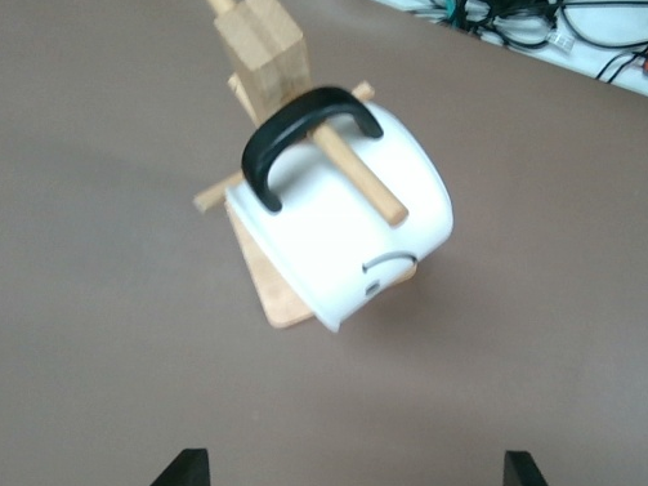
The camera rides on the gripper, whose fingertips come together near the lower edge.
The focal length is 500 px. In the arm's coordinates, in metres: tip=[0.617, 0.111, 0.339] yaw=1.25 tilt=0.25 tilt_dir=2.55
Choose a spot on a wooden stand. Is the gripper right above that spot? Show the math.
Wooden stand: at (264, 44)
Where the gripper would land: (356, 402)
Gap right in the image ≈ -0.034 m
Gap up in the image ≈ 0.156 m
Image right, in the arm's axes = (cos(yaw), sin(yaw)) = (cos(1.25), sin(1.25)) = (0.315, 0.949)
Image up, in the arm's axes = (-sin(yaw), cos(yaw)) = (-0.949, 0.315)
Move = gap right × image right + gap up × image up = -0.034 × (0.315, 0.949) + 0.156 × (-0.949, 0.315) = (-0.159, 0.017) m
Goal = tip + move = (0.617, 0.111) + (-0.159, 0.017) = (0.458, 0.128) m
Length of the move = √((-0.159)² + 0.017²) = 0.160 m
Lined up (within 0.02 m)? 0.160 ≥ 0.02, so no
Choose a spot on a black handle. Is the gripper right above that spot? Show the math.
Black handle: at (304, 112)
Where the gripper would land: (356, 402)
Gap right in the image ≈ -0.020 m
Gap up in the image ≈ 0.138 m
Image right, in the arm's axes = (cos(yaw), sin(yaw)) = (cos(1.25), sin(1.25)) = (0.315, 0.949)
Image up, in the arm's axes = (-sin(yaw), cos(yaw)) = (-0.949, 0.315)
Move = gap right × image right + gap up × image up = -0.020 × (0.315, 0.949) + 0.138 × (-0.949, 0.315) = (-0.137, 0.024) m
Goal = tip + move = (0.617, 0.111) + (-0.137, 0.024) = (0.480, 0.135) m
Length of the move = √((-0.137)² + 0.024²) = 0.139 m
Lined up (within 0.02 m)? 0.139 ≥ 0.02, so no
